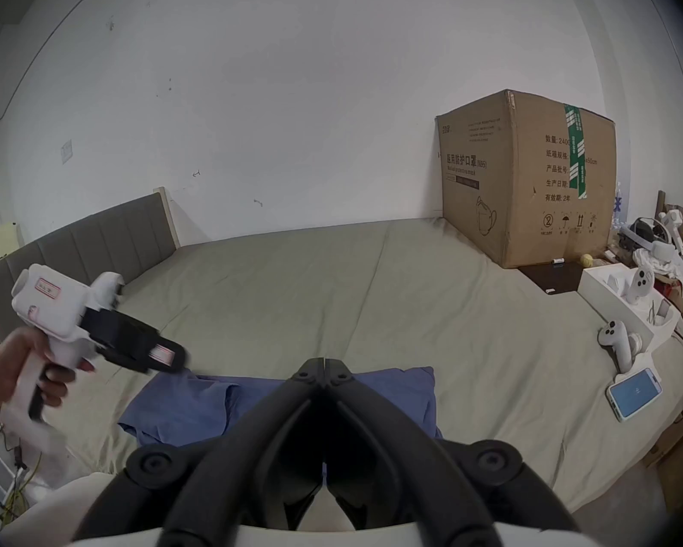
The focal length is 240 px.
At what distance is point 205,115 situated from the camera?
0.955 m

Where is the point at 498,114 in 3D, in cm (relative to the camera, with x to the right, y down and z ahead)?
(44.0, -41.8, 48.3)

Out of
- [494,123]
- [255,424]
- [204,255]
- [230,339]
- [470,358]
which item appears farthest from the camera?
[204,255]

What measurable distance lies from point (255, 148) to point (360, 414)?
4.103 feet

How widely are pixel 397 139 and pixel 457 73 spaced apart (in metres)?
0.485

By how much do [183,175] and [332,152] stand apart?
2.751 ft

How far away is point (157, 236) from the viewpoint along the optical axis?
3.497 ft

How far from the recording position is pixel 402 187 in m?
1.118

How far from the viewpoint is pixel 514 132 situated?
1.496 feet

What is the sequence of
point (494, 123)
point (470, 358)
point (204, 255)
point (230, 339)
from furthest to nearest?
point (204, 255), point (494, 123), point (230, 339), point (470, 358)

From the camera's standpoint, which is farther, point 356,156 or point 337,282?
point 356,156

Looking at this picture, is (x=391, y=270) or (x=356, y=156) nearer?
(x=391, y=270)

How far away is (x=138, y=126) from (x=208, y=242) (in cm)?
88.8

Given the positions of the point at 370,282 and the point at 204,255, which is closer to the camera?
the point at 370,282

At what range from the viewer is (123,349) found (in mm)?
175

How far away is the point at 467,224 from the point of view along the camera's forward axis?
0.869 m

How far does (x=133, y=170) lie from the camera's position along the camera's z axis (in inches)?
41.54

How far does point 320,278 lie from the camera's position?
689 millimetres

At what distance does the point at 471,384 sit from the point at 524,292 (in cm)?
33.2

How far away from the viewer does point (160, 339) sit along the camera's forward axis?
0.212 meters

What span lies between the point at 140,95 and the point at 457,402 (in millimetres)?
1916

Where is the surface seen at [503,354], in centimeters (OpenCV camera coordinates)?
(28.4, 14.4, 35.6)

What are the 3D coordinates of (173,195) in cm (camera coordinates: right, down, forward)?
(-96.8, -44.2, 114.5)
